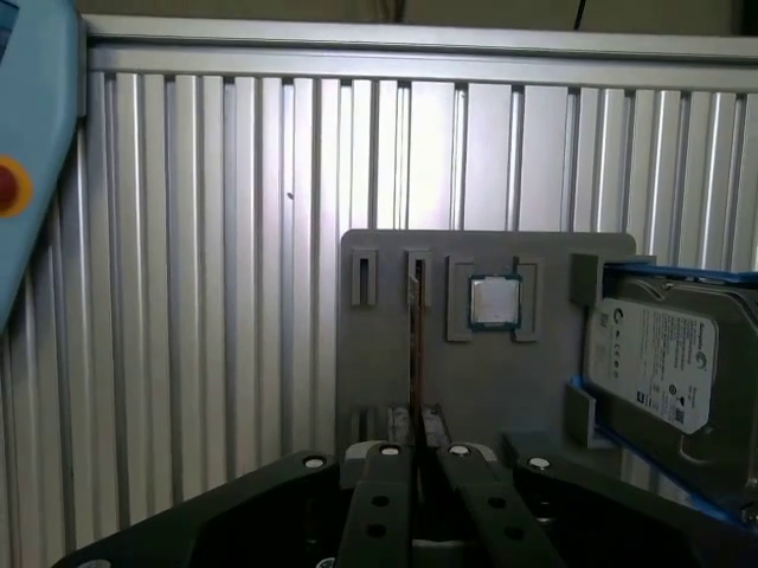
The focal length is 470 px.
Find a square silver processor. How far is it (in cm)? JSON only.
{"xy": [494, 302], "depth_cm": 31.5}
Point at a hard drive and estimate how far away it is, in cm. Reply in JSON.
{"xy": [657, 361], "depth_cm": 24.8}
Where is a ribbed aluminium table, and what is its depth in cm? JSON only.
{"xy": [214, 297], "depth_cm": 32.9}
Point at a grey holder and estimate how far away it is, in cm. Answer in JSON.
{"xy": [379, 356], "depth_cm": 32.8}
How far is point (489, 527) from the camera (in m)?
0.080
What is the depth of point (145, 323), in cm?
33.2
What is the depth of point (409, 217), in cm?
32.6
